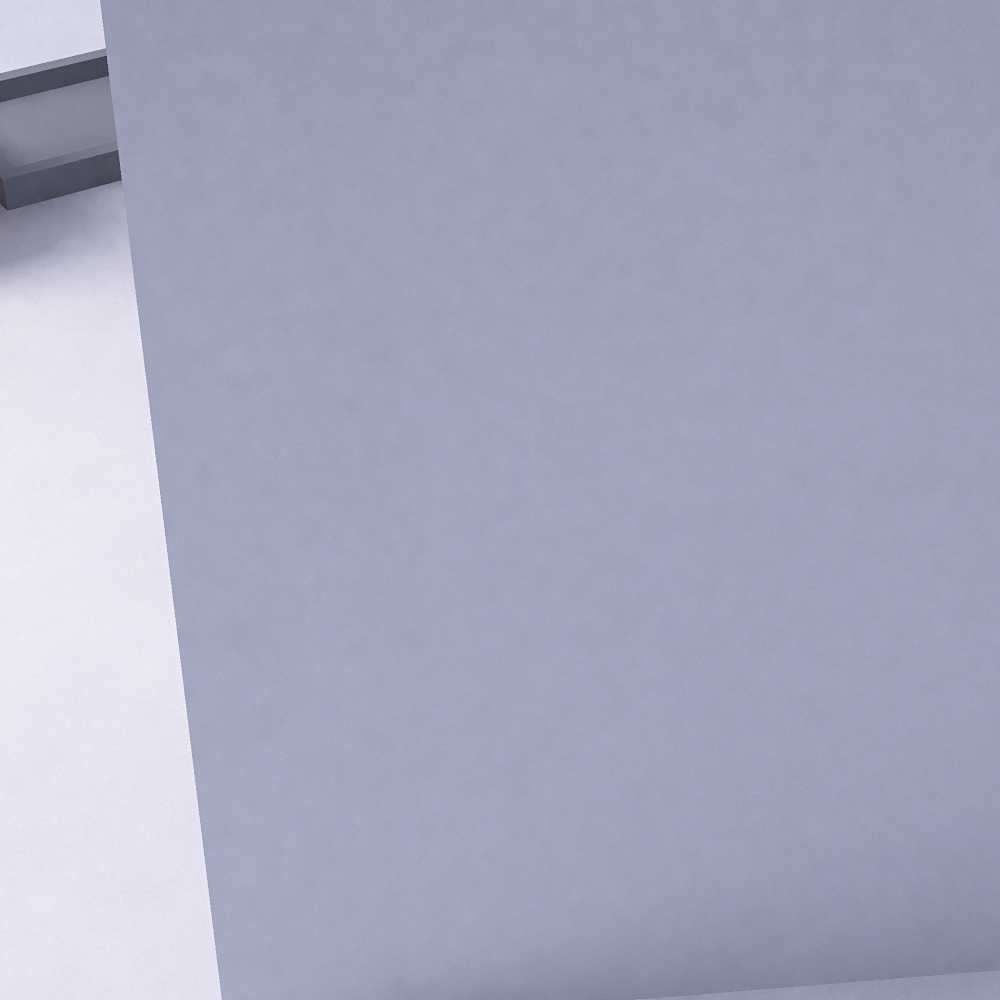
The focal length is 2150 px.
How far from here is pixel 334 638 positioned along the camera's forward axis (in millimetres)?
346

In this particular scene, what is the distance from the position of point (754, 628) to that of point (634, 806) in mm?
41

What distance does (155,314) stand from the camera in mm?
312

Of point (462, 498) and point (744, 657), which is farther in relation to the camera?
point (744, 657)

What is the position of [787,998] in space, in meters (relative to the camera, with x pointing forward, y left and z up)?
(0.396, -0.053, -0.092)

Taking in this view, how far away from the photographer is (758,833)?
0.378m

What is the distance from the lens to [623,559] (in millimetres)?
343

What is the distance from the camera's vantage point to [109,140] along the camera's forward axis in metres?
0.730

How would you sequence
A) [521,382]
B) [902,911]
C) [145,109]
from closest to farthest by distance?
[145,109], [521,382], [902,911]

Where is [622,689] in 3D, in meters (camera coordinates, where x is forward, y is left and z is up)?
(0.358, -0.020, -0.031)

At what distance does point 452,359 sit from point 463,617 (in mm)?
47

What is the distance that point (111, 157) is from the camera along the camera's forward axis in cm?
70.3

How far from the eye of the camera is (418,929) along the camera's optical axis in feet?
1.255

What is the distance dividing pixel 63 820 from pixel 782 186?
0.216 m

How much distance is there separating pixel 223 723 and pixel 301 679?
15 millimetres

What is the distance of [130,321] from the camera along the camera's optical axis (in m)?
0.625

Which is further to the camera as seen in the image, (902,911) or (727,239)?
(902,911)

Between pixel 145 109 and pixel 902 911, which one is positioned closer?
pixel 145 109

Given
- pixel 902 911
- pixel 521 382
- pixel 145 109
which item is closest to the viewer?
pixel 145 109

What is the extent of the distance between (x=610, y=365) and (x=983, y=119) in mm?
65

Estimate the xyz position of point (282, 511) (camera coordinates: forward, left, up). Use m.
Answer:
(0.333, 0.034, -0.002)

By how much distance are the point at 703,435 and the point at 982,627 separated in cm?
6.3

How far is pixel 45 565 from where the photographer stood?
520mm
